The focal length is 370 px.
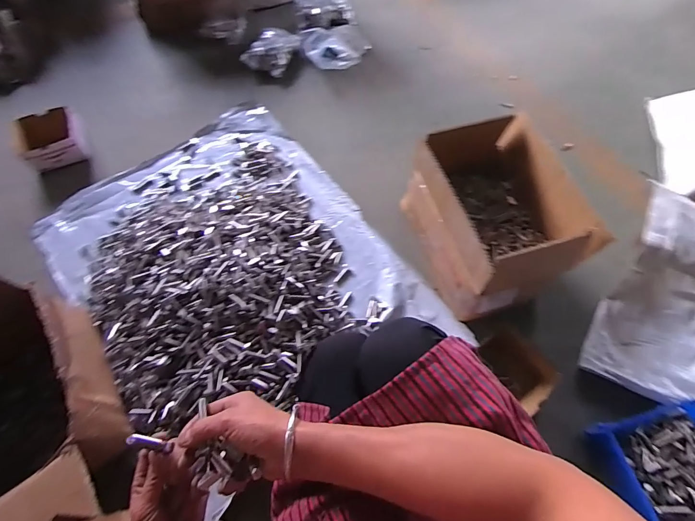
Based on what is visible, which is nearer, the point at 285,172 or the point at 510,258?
the point at 510,258

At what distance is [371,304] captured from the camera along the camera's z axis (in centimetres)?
88.3

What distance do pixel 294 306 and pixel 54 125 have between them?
36.93 inches

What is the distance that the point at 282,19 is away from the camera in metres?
1.472

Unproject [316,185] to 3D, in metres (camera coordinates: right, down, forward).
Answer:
(-0.087, -0.211, 1.054)

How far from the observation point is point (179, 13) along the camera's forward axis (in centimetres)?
139.0

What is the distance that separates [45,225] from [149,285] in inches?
16.71

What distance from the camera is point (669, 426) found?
2.298 feet

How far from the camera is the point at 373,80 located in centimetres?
119.2

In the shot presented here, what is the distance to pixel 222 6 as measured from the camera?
1338mm

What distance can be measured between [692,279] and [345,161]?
88.8cm

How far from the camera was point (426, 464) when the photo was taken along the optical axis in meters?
0.310

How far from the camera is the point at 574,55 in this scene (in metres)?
1.477

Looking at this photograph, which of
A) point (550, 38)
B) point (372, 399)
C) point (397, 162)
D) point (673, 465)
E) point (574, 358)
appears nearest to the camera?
point (372, 399)

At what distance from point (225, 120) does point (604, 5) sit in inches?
62.30

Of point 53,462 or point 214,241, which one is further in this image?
point 214,241

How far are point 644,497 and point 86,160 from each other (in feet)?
5.036

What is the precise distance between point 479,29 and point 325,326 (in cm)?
144.1

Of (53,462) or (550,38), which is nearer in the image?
(53,462)

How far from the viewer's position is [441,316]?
34.43 inches

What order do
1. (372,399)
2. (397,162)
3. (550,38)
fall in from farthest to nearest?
(550,38) > (397,162) > (372,399)

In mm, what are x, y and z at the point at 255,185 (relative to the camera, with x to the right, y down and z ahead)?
(-255, -208, 1034)

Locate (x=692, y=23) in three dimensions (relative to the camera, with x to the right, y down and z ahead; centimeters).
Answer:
(135.6, -93.3, 146.8)
